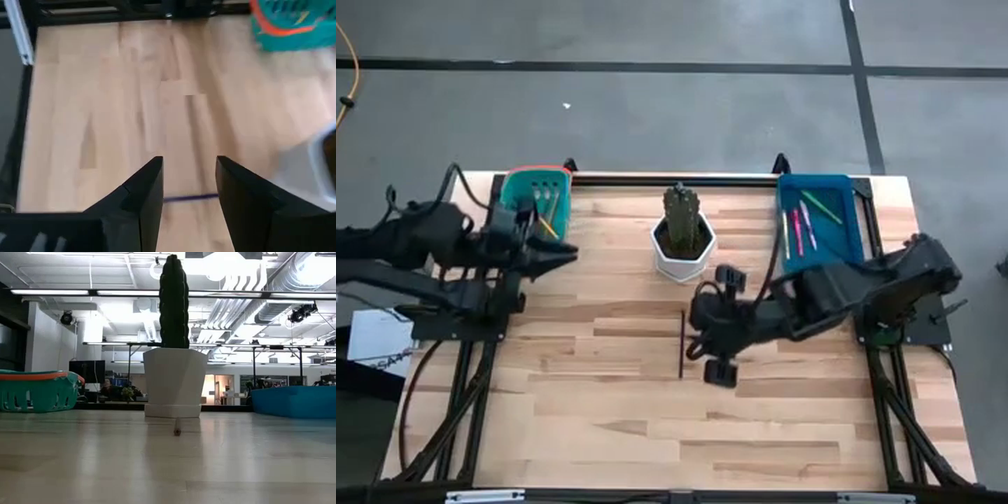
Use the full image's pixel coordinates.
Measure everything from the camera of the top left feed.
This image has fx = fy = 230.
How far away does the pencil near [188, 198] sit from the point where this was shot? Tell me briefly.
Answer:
That's 400 millimeters.
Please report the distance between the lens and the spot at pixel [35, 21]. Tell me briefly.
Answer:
Roughly 531 millimeters from the viewpoint.
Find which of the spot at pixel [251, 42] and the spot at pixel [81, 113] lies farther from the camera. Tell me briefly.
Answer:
I think the spot at pixel [251, 42].
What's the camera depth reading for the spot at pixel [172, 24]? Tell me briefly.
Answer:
Around 562 millimeters.
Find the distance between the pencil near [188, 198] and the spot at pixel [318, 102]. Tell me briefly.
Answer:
Around 354 millimeters, point to point.
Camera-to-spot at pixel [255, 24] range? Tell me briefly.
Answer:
Roughly 539 millimeters.
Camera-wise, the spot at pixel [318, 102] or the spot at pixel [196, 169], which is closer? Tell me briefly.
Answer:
The spot at pixel [196, 169], it seems.
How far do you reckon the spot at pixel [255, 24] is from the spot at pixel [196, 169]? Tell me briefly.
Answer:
About 380 millimeters.
